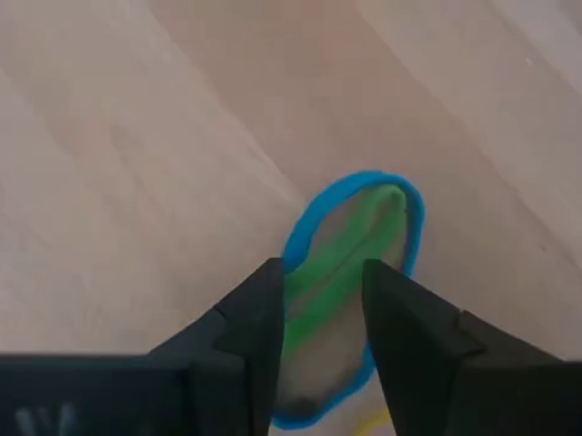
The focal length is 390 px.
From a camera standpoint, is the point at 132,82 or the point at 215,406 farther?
the point at 132,82

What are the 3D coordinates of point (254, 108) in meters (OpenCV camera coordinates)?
(-0.011, -0.032, 0.114)

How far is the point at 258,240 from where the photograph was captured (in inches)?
4.37

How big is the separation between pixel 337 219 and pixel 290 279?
21 mm

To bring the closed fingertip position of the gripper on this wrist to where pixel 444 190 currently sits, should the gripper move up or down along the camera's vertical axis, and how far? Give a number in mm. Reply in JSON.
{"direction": "up", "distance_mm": 26}

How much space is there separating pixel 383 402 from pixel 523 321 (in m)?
0.044

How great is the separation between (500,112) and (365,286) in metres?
0.063

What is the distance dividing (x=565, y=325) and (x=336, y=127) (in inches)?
3.26

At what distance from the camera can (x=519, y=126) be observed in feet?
0.367

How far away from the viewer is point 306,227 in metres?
0.107

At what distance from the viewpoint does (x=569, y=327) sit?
0.354ft

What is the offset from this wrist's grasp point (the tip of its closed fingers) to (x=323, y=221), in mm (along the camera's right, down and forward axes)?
(0, -17, 0)

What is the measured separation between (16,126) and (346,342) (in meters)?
0.115

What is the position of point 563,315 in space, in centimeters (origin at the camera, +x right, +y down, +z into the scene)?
(7.4, 2.7, 10.8)

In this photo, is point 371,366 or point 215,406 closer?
point 215,406

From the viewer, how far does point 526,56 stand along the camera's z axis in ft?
0.372

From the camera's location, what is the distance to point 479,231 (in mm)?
110

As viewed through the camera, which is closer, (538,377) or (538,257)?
(538,377)

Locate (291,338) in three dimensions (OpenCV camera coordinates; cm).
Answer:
(0.0, 3.3, 10.8)

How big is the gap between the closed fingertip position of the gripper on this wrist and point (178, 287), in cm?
4.0

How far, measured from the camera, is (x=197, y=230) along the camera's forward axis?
0.111 metres

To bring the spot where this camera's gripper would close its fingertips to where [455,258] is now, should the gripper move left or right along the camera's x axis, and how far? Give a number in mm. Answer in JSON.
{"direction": "right", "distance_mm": 37}

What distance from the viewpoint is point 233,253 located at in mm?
111

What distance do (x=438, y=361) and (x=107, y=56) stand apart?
11.8cm

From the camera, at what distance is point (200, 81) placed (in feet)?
0.375
